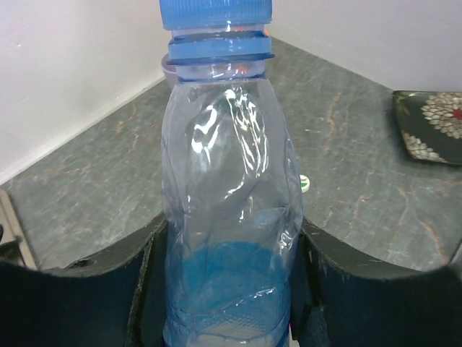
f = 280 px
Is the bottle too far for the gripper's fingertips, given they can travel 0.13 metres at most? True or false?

false

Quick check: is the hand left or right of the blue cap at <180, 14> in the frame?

right

